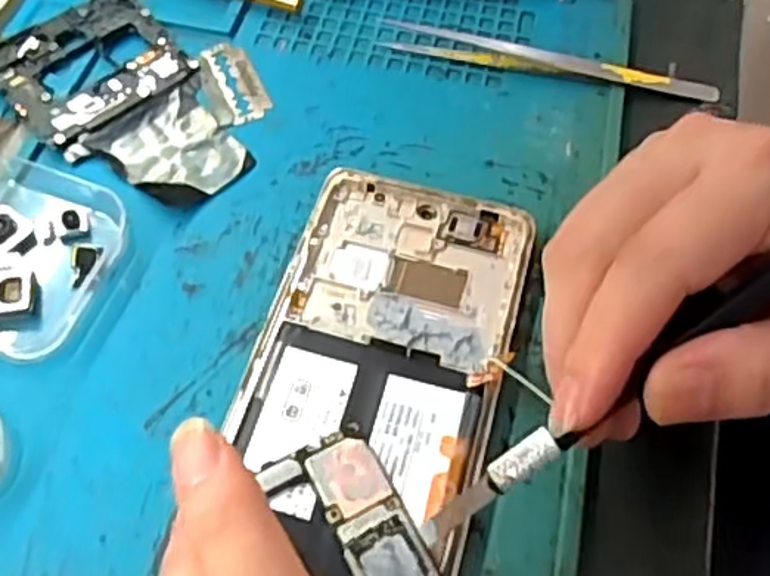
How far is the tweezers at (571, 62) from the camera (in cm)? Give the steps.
Edges: (384, 23), (719, 95)
True size parallel to the image plane: about 13.5 cm
Size in pixels = sqrt((719 - 384)^2 + (95 - 23)^2) = 343 px
Focal length: about 860 px
Distance from the camera = focal length * true size / size in pixels = 860 * 13.5 / 343 = 33.8 cm
